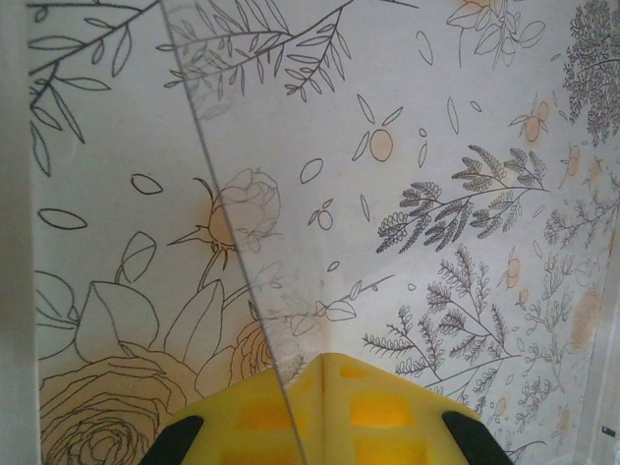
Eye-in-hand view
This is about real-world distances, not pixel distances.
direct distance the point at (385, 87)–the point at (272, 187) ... 1.8in
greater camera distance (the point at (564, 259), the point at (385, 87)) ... the point at (564, 259)
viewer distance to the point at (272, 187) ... 3.6in
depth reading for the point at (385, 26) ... 4.1in
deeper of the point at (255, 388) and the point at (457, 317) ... the point at (457, 317)
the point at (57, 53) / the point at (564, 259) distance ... 8.9in
